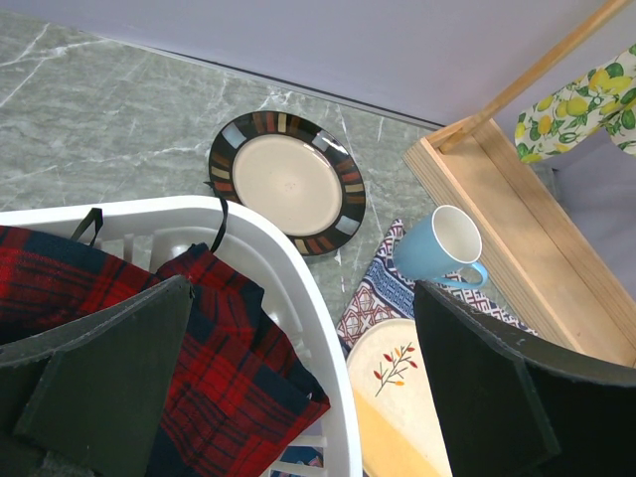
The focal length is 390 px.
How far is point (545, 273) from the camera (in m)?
0.717
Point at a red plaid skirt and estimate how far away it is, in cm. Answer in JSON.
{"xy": [243, 397], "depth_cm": 25.7}
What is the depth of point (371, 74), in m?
0.651
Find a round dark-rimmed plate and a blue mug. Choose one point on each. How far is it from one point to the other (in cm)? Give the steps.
Round dark-rimmed plate: at (276, 164), depth ≈ 54.3 cm
Blue mug: at (418, 255), depth ≈ 51.7 cm
Difference in the image plane ≈ 22.9 cm
Depth difference = 54.3 - 51.7 = 2.6 cm
Distance = √(difference in the image plane² + depth difference²) = √(22.9² + 2.6²) = 23.0 cm
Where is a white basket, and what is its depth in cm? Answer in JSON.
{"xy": [177, 223], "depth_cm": 30.4}
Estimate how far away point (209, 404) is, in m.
0.252
